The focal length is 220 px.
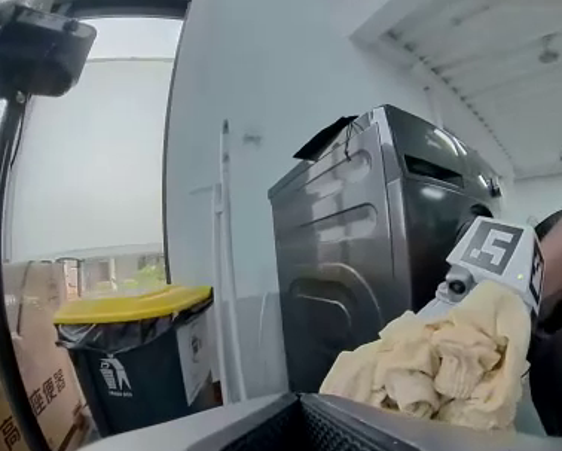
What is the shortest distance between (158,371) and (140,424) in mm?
194

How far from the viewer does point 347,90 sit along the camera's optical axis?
1.36m

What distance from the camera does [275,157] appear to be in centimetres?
106.1

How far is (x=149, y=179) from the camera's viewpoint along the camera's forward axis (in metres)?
1.07

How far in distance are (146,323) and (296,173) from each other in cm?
49.9

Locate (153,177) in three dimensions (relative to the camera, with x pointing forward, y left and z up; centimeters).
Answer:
(107.8, 62.2, 25.5)

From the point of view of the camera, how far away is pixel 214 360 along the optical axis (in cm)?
66.6

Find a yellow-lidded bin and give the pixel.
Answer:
[136,350]

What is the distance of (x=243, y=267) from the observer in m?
0.89

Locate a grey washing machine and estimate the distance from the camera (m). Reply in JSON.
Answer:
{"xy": [351, 261], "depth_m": 0.399}

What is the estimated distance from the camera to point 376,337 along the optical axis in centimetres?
32.6

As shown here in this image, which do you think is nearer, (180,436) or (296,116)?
(180,436)

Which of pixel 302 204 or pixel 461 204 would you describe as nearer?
pixel 461 204

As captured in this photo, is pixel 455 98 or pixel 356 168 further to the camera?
pixel 455 98

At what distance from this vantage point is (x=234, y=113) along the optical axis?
103.1 centimetres

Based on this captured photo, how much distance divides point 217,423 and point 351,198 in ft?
1.31

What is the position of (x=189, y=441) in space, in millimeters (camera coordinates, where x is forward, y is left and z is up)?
(48, 32, -66)

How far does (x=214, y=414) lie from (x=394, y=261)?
316mm

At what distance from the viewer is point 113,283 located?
90.0 centimetres
